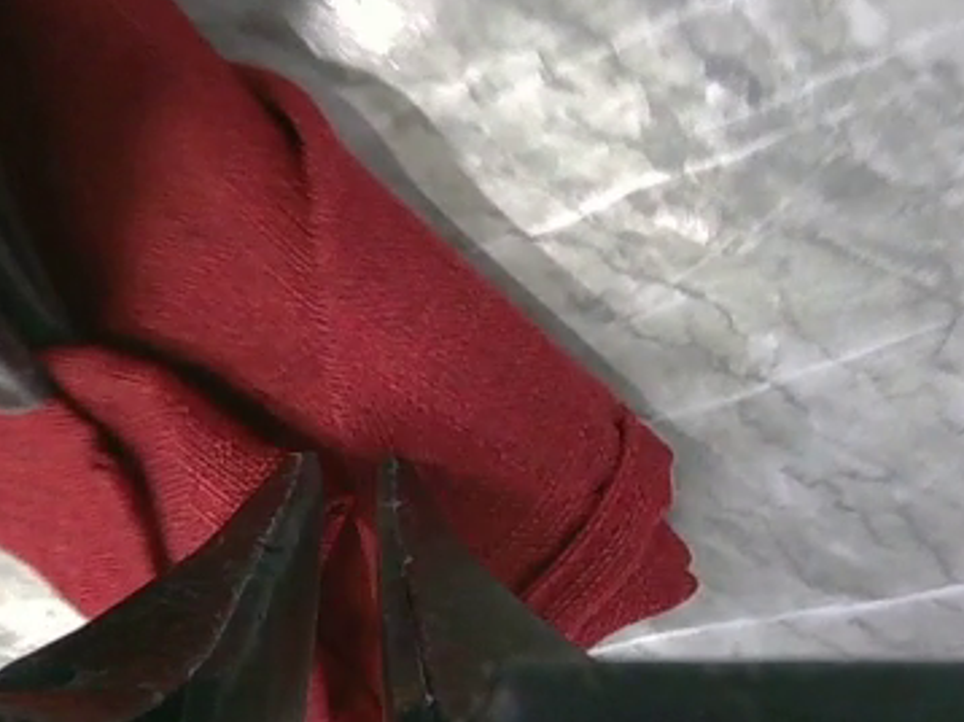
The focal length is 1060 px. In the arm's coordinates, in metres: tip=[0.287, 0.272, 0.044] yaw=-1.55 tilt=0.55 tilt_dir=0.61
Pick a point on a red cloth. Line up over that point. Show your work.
Red cloth: at (273, 305)
Going straight down, the gripper lands at: (360, 462)
Error right in the picture ≈ -0.014 m
Error up in the picture ≈ 0.022 m
Picture right, in the arm's axes = (cos(yaw), sin(yaw)) = (cos(-1.55), sin(-1.55)) = (0.021, -1.000)
Picture up, in the arm's axes = (-sin(yaw), cos(yaw)) = (1.000, 0.021)
Move = error right × picture right + error up × picture up = -0.014 × (0.021, -1.000) + 0.022 × (1.000, 0.021) = (0.022, 0.014) m
Goal = tip + move = (0.287, 0.272) + (0.022, 0.014) = (0.309, 0.286) m
Distance to move = √(0.022² + 0.014²) = 0.026 m
Lined up before the move (within 0.02 m)? 0.026 ≥ 0.02, so no
